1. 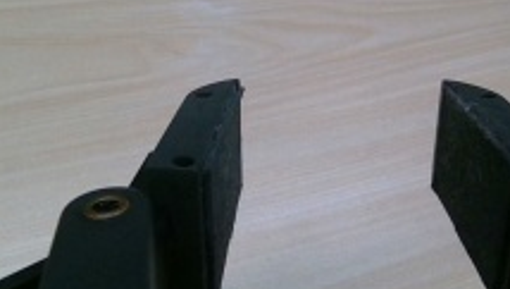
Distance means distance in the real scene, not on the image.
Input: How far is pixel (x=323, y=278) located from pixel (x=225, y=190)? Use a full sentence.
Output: Taking depth into account, pixel (x=323, y=278) and pixel (x=225, y=190) are 0.113 meters apart.
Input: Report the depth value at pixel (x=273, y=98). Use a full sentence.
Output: The range from the camera to pixel (x=273, y=98) is 0.251 meters.
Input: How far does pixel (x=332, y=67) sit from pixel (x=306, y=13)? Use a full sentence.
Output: Between pixel (x=306, y=13) and pixel (x=332, y=67), the distance is 0.045 meters.
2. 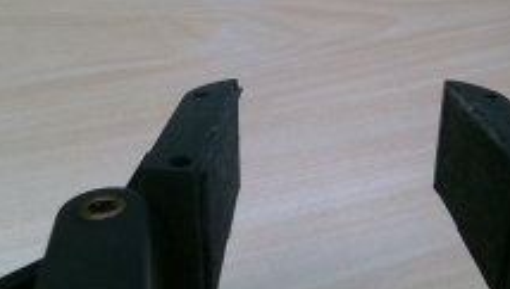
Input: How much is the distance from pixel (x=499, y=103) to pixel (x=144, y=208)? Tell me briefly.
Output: Straight-line distance, pixel (x=499, y=103) to pixel (x=144, y=208): 0.068 meters.
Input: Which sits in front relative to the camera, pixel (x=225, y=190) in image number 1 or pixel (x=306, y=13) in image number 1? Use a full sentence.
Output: Of pixel (x=225, y=190) in image number 1 and pixel (x=306, y=13) in image number 1, the shallower in depth is pixel (x=225, y=190) in image number 1.
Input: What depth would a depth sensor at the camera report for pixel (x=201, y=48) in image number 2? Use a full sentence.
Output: Pixel (x=201, y=48) in image number 2 appears at a camera distance of 0.253 meters.
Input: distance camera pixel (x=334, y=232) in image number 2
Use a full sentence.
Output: Pixel (x=334, y=232) in image number 2 sits 0.200 meters from the camera.
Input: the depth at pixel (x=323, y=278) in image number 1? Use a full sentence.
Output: The range from the camera to pixel (x=323, y=278) in image number 1 is 0.197 meters.
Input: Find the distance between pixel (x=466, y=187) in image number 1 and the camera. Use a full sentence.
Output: Along the camera's viewing axis, pixel (x=466, y=187) in image number 1 is 0.098 meters out.
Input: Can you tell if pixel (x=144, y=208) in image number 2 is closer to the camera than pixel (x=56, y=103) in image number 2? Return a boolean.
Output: true
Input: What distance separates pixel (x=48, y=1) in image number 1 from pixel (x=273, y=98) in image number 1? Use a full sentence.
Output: The Euclidean distance from pixel (x=48, y=1) in image number 1 to pixel (x=273, y=98) in image number 1 measures 0.130 meters.
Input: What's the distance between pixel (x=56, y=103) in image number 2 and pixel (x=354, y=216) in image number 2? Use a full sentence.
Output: A string stretched from pixel (x=56, y=103) in image number 2 to pixel (x=354, y=216) in image number 2 would measure 0.132 meters.
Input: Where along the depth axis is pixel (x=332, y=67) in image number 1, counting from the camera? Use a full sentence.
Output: The picture puts pixel (x=332, y=67) in image number 1 at a depth of 0.269 meters.
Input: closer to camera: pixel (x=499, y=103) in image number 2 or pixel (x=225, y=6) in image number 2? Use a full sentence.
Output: Of pixel (x=499, y=103) in image number 2 and pixel (x=225, y=6) in image number 2, the shallower in depth is pixel (x=499, y=103) in image number 2.
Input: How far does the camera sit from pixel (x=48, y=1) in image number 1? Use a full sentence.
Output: The distance from the camera to pixel (x=48, y=1) in image number 1 is 0.279 meters.
